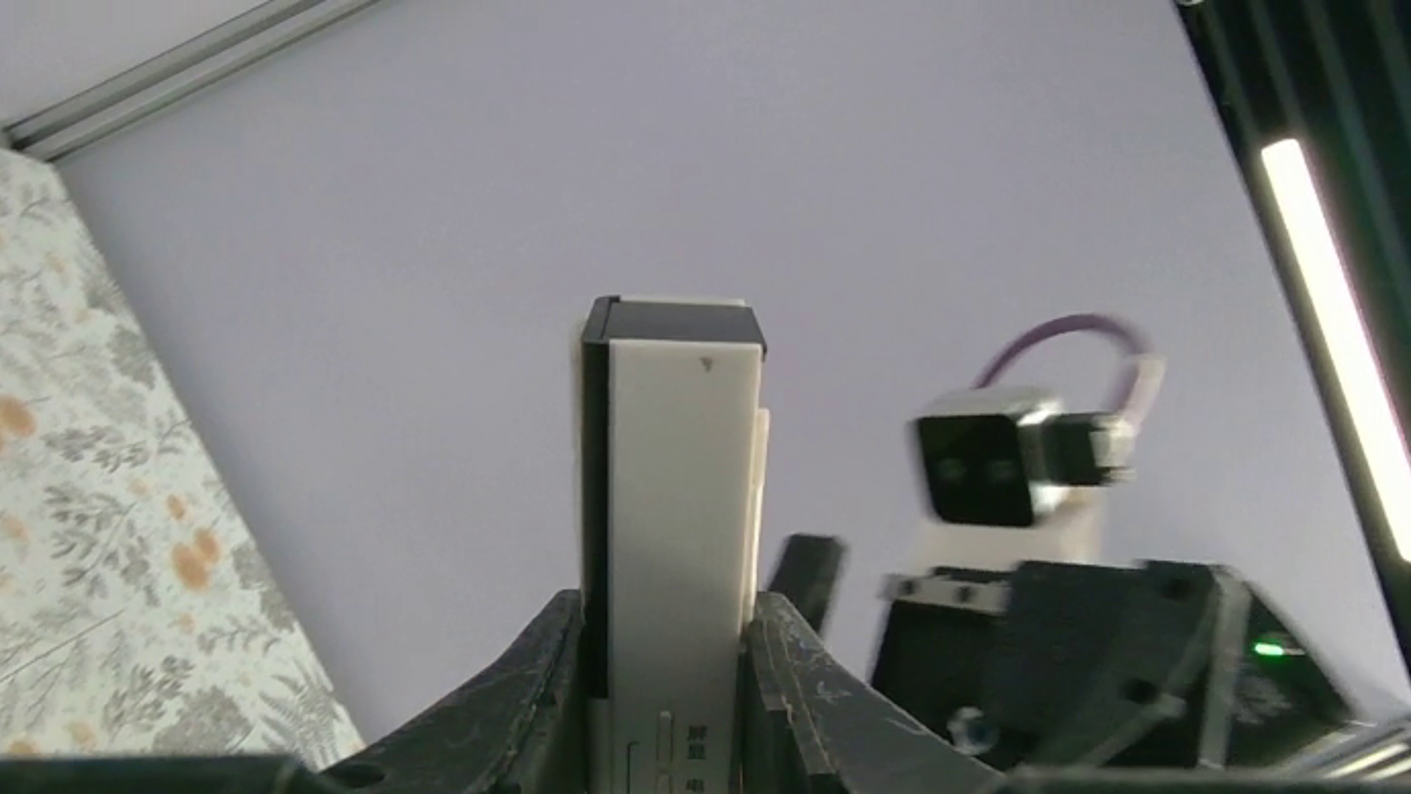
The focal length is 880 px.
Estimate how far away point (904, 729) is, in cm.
8.8
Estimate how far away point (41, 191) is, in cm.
70.9
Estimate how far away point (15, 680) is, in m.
0.474
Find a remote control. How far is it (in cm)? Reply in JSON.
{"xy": [677, 510], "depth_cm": 11.2}
